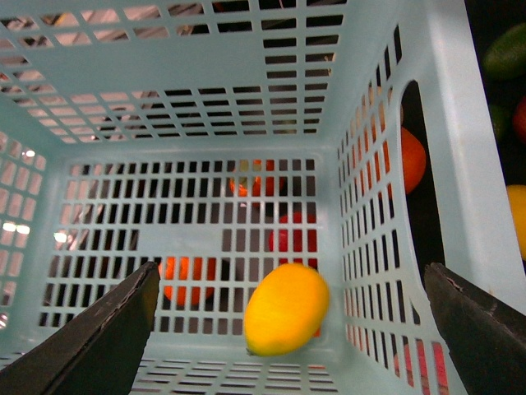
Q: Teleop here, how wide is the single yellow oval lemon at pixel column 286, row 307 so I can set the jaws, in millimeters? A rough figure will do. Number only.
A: 63
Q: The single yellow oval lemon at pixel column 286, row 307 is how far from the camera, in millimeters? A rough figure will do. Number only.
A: 265
